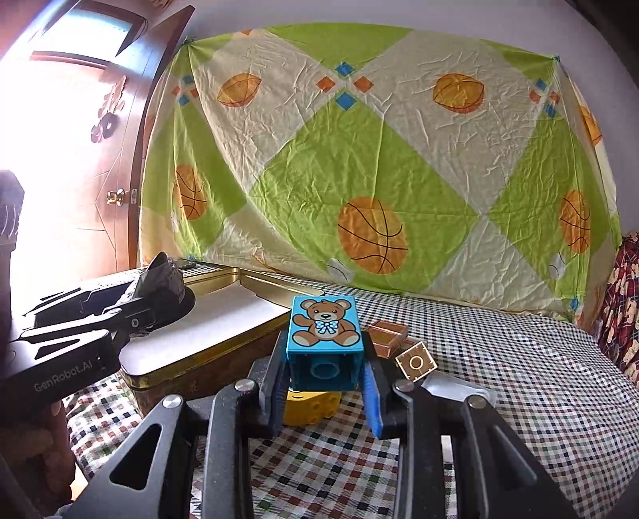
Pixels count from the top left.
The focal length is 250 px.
Q1. How far does the tan cube at (415, 363) sit from the blue bear block at (326, 339)?
A. 8.9 inches B. 6.2 inches
A1. B

Q2. Between the checked bench at (499, 379) and point (503, 398), which is further from where the shot was taken?
A. point (503, 398) B. the checked bench at (499, 379)
A2. B

Q3. Is it the tan cube at (415, 363) or the yellow block at (312, 407) that's farther from the camera?
A. the tan cube B. the yellow block
A3. A

Q4. Less than 3 inches between the lens and the blue bear block at (326, 339)?
A. No B. Yes
A4. A

Q5. What's the range from the camera to point (276, 405)?
A. 2.9 inches B. 1.0 inches C. 1.7 inches
A5. A

